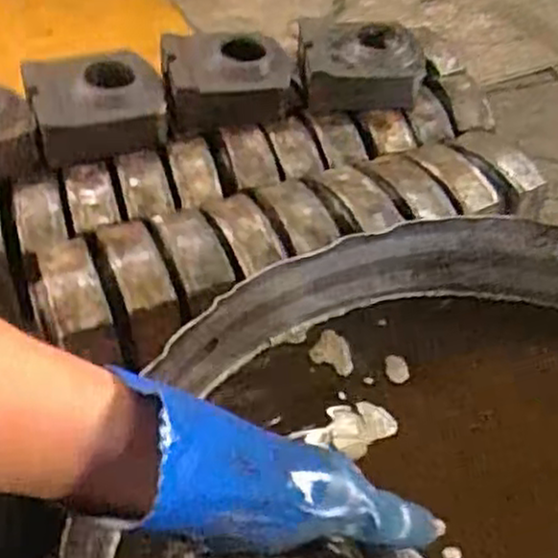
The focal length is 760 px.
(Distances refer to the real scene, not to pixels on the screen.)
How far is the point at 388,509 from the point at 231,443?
0.107 metres

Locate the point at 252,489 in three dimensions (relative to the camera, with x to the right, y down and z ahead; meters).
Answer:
(-0.013, 0.103, 0.376)

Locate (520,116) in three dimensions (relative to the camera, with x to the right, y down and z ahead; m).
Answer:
(0.493, -0.332, 1.551)

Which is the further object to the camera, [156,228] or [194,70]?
[194,70]

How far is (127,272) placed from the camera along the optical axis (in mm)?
962

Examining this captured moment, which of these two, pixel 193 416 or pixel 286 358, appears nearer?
pixel 193 416

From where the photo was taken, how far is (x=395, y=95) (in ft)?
3.918

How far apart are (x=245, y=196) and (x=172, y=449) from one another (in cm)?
75.8

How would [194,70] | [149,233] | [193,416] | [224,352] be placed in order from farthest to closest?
[194,70], [149,233], [224,352], [193,416]

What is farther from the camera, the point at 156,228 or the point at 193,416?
the point at 156,228

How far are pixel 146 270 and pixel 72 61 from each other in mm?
412

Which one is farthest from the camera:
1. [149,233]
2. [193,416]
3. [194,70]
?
[194,70]

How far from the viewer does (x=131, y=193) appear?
3.482 feet

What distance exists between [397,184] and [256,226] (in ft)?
0.745

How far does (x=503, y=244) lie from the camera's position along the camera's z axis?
654mm

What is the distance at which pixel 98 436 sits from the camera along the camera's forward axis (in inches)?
14.63

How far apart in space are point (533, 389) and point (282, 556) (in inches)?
11.55

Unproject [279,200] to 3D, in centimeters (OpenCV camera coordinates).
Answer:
(0.1, -10.7, 104.3)

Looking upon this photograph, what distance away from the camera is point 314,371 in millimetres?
643

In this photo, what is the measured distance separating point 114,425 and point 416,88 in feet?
3.156

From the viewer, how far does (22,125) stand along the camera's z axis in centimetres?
108.6

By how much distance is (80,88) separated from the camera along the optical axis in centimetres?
111.8

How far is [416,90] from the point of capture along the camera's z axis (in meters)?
1.215
